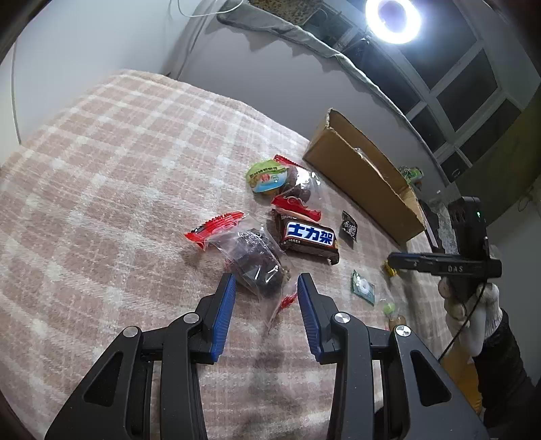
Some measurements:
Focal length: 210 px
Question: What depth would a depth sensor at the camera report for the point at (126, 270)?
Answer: 10.6 centimetres from the camera.

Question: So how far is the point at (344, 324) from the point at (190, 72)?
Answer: Somewhere around 79.1 centimetres.

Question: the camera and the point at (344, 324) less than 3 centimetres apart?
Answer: no

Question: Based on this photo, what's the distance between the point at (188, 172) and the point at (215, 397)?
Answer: Around 17.6 centimetres.

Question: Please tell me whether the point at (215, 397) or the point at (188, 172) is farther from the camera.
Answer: The point at (188, 172), it's more distant.

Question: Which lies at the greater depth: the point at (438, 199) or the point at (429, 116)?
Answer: The point at (429, 116) is more distant.

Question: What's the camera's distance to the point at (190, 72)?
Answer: Around 54.1 centimetres.

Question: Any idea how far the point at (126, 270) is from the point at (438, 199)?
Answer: Roughly 159.0 centimetres.

